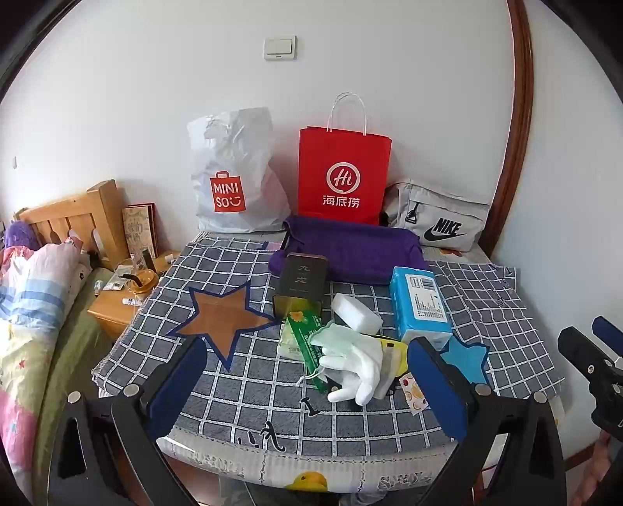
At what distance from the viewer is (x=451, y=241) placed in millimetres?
614

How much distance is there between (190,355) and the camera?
8.6 cm

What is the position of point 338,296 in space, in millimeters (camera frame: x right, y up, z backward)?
(50, -43, -393)

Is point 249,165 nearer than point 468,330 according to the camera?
No

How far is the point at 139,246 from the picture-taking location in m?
0.775

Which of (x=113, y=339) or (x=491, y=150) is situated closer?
(x=491, y=150)

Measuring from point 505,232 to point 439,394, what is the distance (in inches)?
35.93

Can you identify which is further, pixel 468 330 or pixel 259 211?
pixel 259 211

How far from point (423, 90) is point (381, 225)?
1.481 ft

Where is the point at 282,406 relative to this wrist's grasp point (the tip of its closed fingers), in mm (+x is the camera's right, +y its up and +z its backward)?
(-33, -146, -152)

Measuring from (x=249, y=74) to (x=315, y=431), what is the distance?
2.665 feet

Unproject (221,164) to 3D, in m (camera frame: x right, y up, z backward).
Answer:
(-0.193, 0.238, -0.475)

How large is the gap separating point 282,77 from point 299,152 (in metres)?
0.250

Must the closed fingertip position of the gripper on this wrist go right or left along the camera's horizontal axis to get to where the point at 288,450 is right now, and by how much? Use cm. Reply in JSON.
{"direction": "left", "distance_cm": 2.3}

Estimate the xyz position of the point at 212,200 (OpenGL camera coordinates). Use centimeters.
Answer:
(-23.8, 17.4, -54.4)

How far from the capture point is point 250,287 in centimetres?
46.3

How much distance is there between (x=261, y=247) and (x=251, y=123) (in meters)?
0.293

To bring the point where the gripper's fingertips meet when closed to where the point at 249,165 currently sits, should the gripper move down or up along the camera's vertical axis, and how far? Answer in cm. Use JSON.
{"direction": "up", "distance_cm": 26.6}

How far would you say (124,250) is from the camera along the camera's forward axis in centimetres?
76.4

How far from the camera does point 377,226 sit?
2.057ft

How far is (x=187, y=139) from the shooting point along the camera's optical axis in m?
0.605

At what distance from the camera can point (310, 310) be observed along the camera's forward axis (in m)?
0.376

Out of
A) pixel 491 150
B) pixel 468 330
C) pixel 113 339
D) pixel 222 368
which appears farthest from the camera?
pixel 113 339

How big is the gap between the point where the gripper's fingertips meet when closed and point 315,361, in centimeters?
21.2

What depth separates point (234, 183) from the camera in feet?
1.633

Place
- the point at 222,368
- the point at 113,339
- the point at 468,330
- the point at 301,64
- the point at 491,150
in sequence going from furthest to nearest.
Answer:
the point at 113,339 → the point at 491,150 → the point at 301,64 → the point at 468,330 → the point at 222,368

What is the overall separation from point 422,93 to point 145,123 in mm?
887
